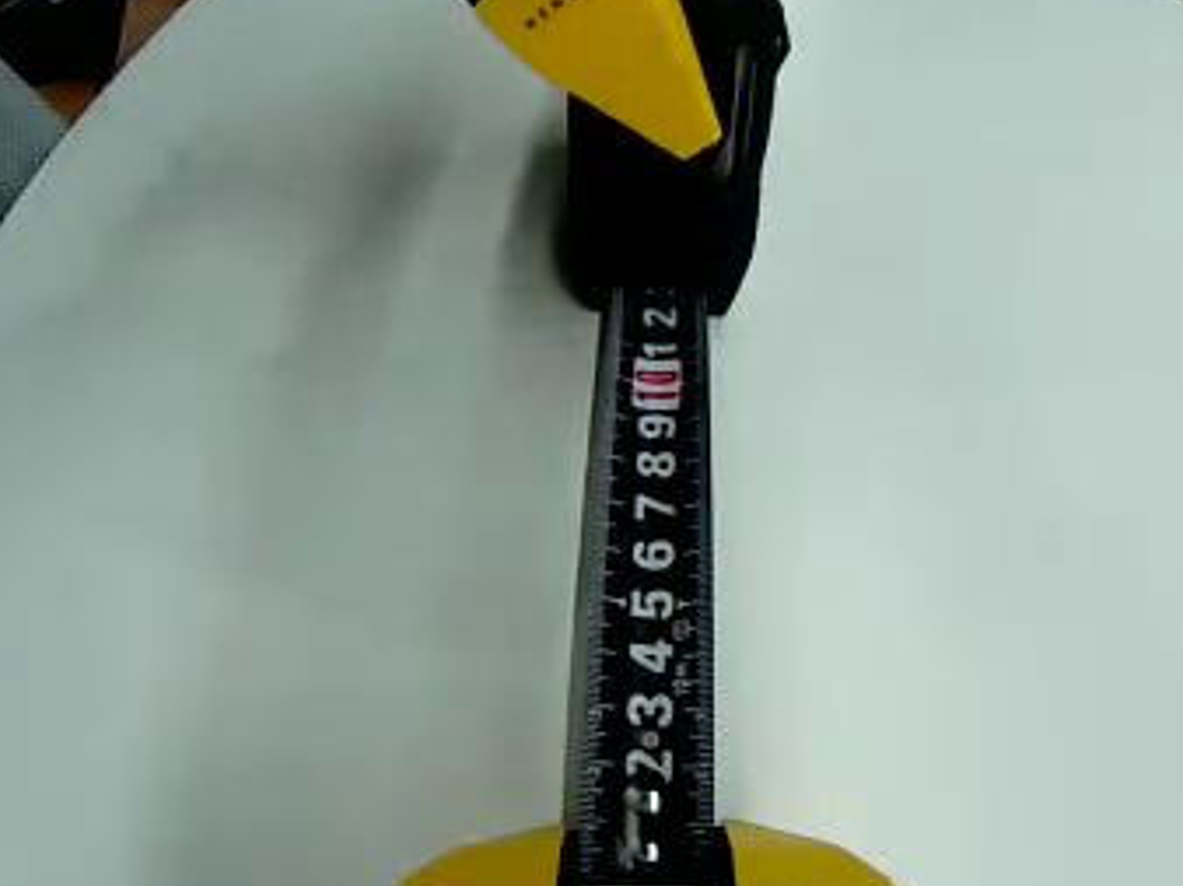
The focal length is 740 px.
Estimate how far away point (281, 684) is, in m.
0.136
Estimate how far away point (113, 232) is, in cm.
19.9
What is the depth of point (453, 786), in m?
0.130
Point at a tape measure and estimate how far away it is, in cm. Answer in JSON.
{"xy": [638, 803], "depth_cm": 11.0}
